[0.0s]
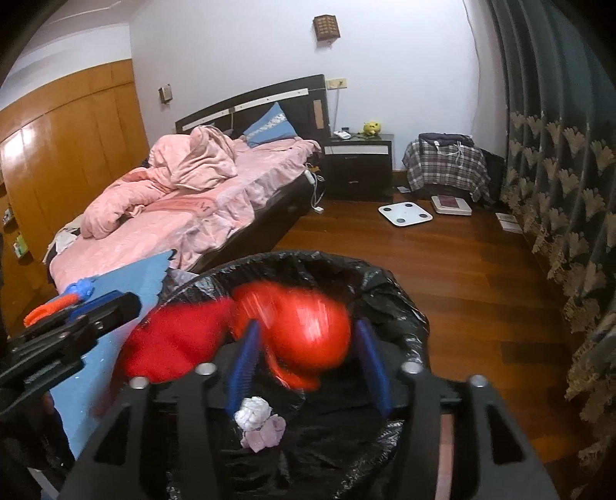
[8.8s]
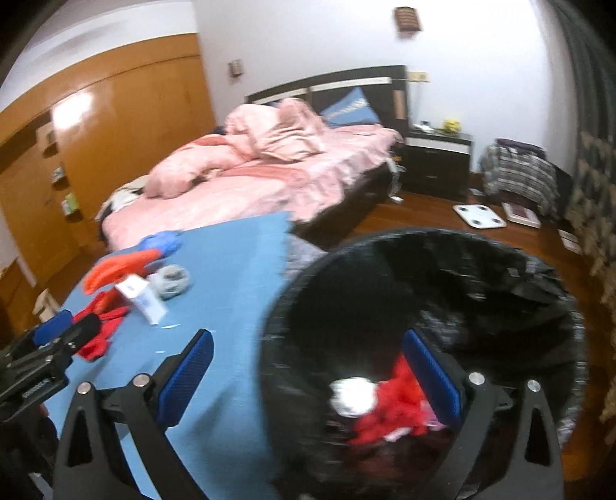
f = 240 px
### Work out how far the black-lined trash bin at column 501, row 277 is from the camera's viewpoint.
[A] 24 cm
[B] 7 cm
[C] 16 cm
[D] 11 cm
[A]

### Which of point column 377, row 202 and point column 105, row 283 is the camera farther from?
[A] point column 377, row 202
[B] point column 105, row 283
[A]

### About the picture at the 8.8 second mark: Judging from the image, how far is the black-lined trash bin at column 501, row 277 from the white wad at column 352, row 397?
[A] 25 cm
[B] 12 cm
[A]

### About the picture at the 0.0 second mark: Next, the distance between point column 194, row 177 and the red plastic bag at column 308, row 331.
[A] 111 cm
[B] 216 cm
[A]

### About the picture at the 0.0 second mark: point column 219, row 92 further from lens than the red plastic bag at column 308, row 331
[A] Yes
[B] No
[A]

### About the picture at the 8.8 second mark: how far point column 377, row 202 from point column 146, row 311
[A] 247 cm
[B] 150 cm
[B]

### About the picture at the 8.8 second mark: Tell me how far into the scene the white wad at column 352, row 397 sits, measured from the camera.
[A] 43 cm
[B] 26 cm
[B]

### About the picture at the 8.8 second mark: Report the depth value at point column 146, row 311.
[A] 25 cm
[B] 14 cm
[A]

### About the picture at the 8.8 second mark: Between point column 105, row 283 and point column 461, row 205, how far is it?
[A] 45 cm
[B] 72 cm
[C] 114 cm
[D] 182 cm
[D]

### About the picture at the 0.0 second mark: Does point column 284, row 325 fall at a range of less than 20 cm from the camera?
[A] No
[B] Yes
[B]

